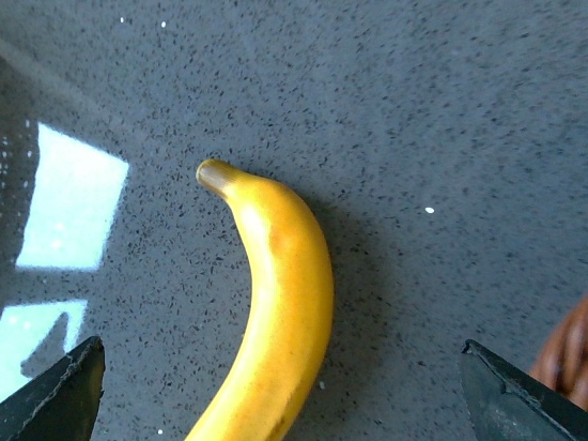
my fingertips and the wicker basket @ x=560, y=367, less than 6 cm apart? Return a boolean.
false
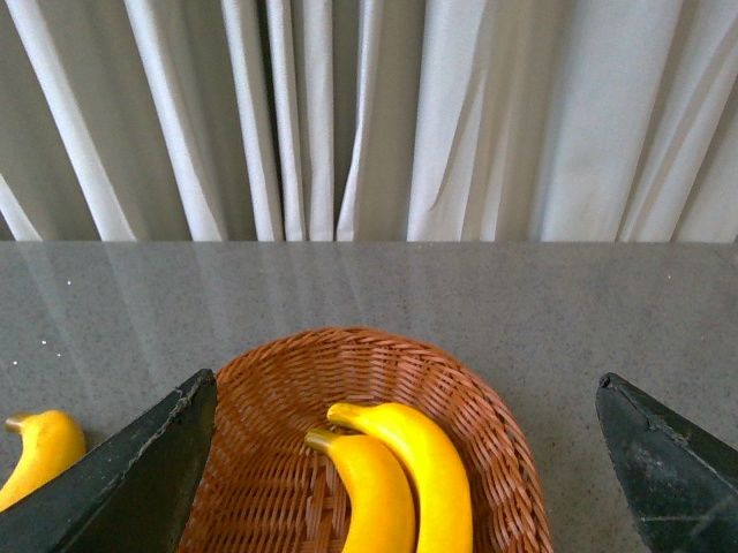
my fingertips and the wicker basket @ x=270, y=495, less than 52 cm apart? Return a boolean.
true
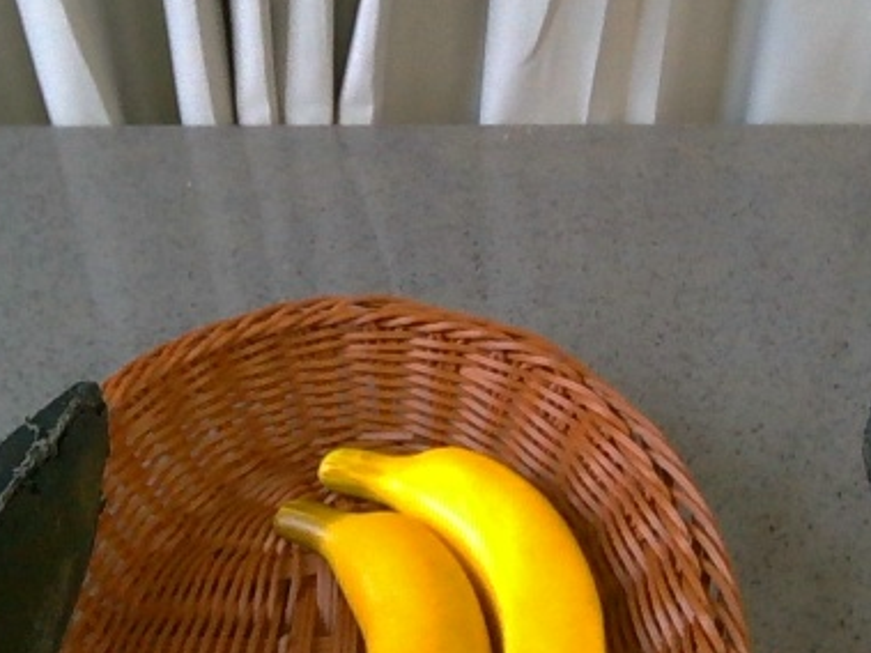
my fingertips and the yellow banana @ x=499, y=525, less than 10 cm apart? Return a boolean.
false
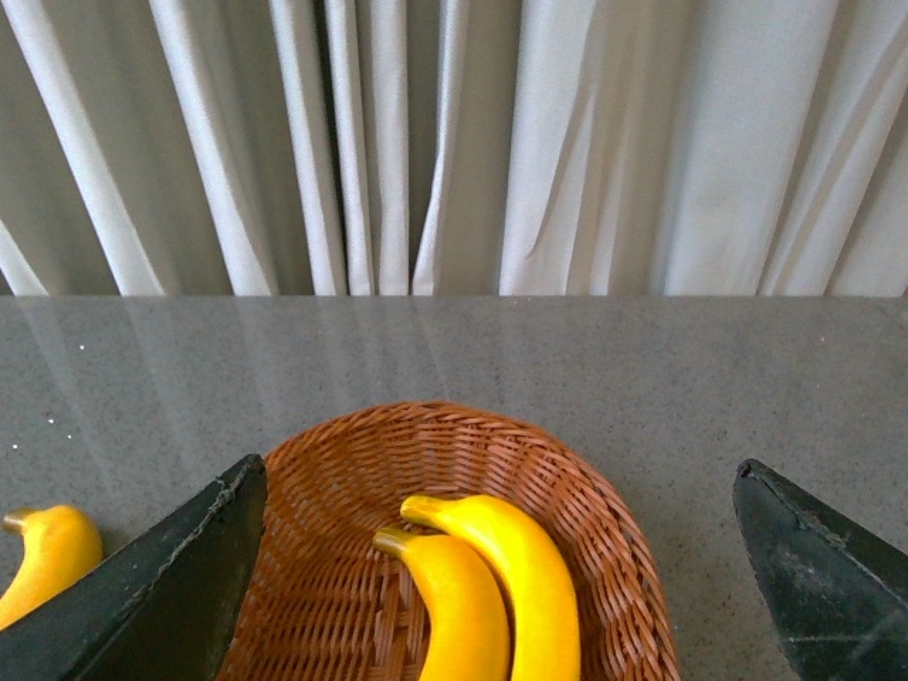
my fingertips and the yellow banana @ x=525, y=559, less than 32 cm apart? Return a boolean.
true
